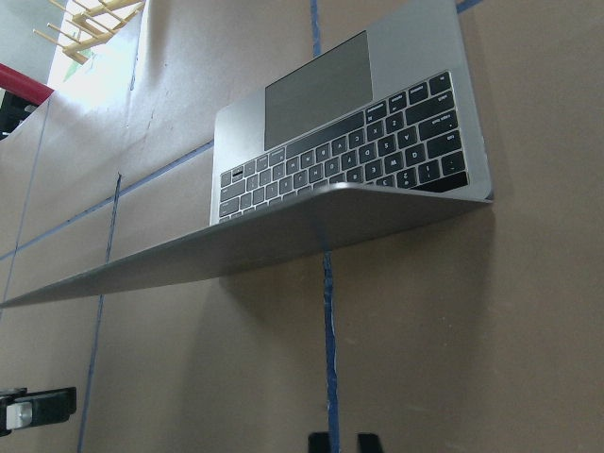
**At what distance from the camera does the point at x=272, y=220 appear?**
Depth: 167 millimeters.

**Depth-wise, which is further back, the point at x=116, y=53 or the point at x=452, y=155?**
The farther one is the point at x=116, y=53.

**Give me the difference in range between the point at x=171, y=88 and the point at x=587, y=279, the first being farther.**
Something like 413 millimeters.

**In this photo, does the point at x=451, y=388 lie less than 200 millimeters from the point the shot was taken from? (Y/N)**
N

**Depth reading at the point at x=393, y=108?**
Approximately 381 millimeters.

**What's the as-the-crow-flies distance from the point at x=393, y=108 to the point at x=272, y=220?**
Somewhere around 253 millimeters.

